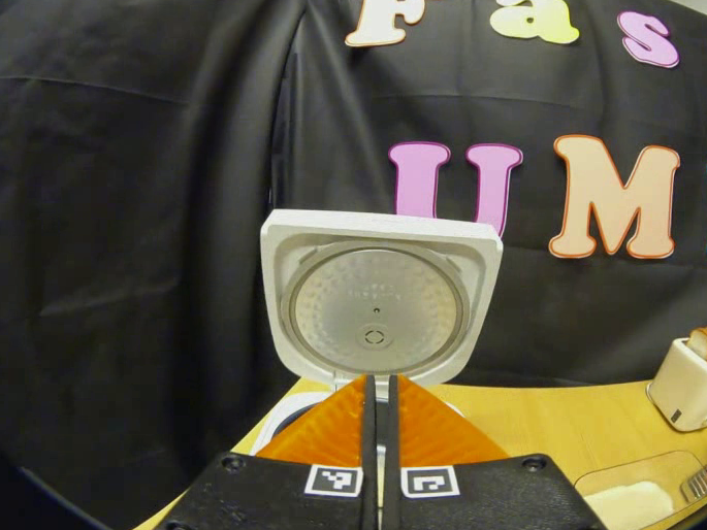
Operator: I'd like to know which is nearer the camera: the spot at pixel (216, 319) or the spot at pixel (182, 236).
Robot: the spot at pixel (182, 236)
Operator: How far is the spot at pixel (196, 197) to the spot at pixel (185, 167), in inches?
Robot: 2.8 inches
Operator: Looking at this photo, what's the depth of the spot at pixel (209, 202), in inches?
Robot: 23.6 inches
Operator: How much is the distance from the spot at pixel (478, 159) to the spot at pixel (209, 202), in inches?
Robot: 21.9 inches
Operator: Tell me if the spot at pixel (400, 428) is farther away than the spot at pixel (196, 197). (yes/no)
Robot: no
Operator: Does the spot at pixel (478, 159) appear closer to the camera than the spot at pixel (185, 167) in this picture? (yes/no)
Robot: no
